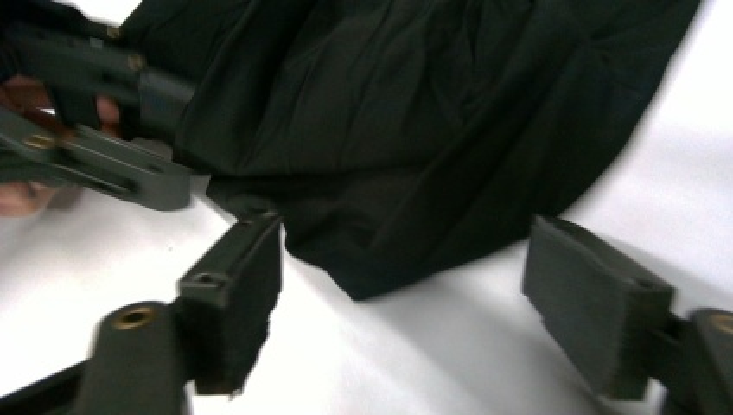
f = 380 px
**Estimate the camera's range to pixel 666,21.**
about 12.4 cm

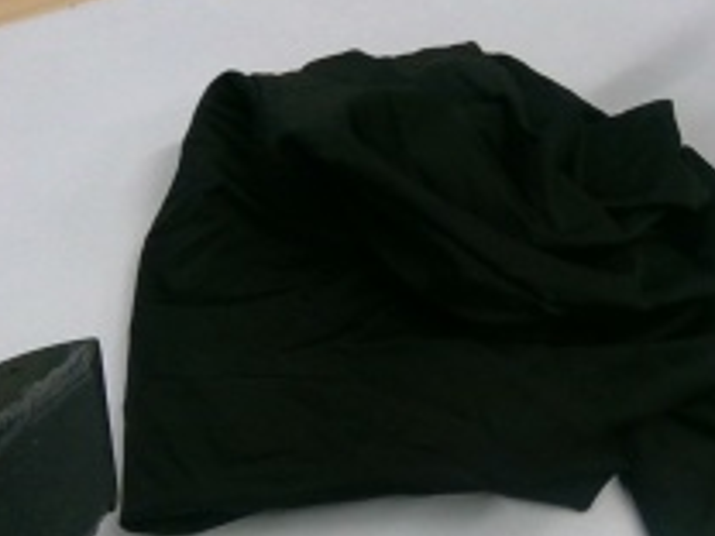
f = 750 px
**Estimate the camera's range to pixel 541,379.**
about 21.4 cm

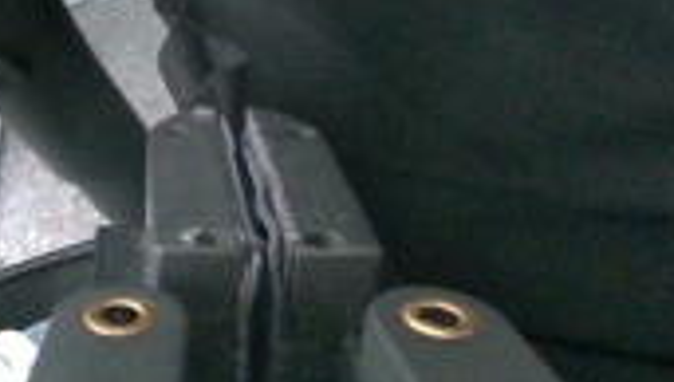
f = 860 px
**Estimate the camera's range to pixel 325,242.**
about 8.2 cm

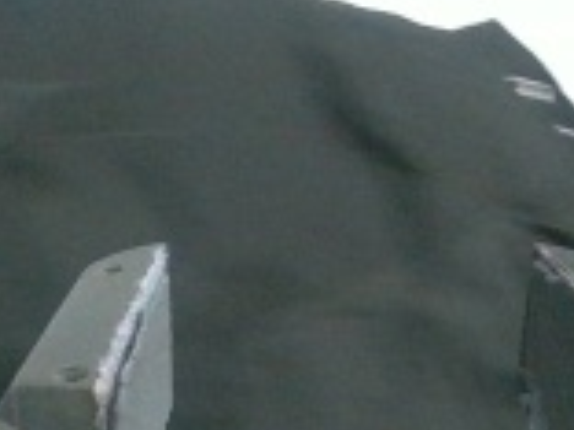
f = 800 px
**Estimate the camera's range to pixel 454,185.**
about 30.4 cm

